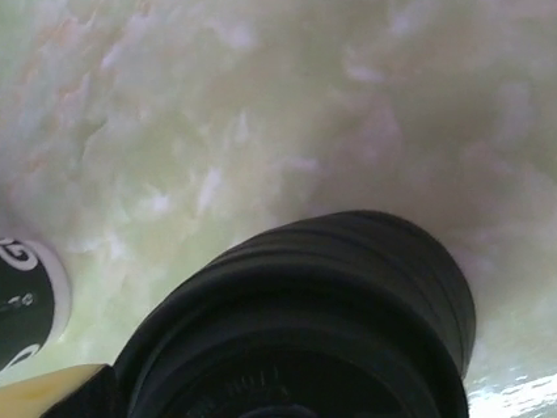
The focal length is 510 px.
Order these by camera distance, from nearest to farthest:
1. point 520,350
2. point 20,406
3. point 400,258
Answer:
point 20,406
point 400,258
point 520,350

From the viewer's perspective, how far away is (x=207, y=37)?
9.50 inches

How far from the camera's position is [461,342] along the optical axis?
0.180 meters

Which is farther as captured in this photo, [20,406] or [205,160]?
[205,160]

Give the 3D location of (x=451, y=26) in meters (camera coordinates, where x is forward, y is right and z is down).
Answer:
(0.192, 0.068, -0.072)

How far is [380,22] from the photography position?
20.4cm

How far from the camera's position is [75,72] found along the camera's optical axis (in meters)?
0.279

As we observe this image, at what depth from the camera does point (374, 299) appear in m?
0.116

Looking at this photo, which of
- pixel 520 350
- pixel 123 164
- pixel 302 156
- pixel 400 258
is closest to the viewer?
pixel 400 258

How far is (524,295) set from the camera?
0.187 metres

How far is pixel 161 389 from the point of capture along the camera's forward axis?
0.112 meters

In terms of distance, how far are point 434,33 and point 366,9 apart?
0.031 m

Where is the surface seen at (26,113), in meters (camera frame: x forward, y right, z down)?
(0.296, -0.139, -0.053)

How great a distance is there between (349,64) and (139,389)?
14.9cm

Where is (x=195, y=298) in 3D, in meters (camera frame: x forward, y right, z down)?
(0.121, -0.019, 0.020)

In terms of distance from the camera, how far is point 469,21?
189 mm

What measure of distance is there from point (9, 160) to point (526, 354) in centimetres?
28.4

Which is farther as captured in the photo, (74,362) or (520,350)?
(74,362)

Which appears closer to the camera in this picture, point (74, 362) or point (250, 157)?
point (250, 157)

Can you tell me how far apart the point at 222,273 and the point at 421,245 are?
9.5 cm

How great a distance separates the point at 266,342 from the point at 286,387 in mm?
10

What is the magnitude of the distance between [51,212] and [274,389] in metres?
0.221

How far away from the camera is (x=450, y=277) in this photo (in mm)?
188
